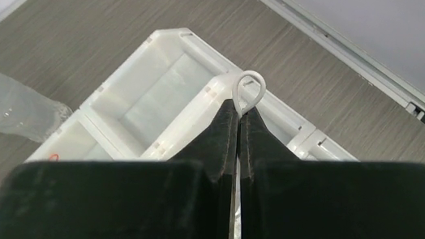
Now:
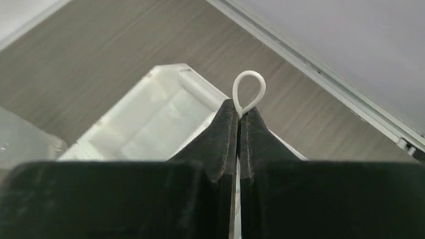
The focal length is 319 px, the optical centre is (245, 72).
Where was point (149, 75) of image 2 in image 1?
[149, 40]
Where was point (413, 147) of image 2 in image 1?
[422, 112]
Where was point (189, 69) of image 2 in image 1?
[191, 33]
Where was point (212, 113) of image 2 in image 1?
[216, 79]
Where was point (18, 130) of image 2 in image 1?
[21, 96]
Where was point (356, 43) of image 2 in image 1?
[365, 3]
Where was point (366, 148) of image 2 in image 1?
[373, 113]
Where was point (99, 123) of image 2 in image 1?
[100, 89]
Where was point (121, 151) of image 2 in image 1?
[125, 116]
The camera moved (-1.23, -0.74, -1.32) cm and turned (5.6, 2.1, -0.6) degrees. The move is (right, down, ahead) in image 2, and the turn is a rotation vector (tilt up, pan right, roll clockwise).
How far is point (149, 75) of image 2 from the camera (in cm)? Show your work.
In image 1: (149, 40)
Lens distortion: small
Corrected for the turn = (149, 40) rotated by (-5.6, -2.1, 0.6) degrees = (137, 70)
Shift in x = 137 - 149 = -12 px
Pixels from centre = 137 - 245 = -108 px
Depth = (focal length * move right - pixels from centre * move ahead) / shift = (319 * (-1.23) - (-108) * (-1.32)) / (-12) = (-392.37 - 142.56) / (-12) = -534.93 / (-12) = 44.6 cm
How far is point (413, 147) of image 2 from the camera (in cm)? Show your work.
In image 1: (422, 112)
Lens distortion: small
Corrected for the turn = (422, 112) rotated by (-5.6, -2.1, 0.6) degrees = (409, 145)
Shift in x = 409 - 413 = -4 px, too small to triangulate
Estimated depth: about 45.2 cm
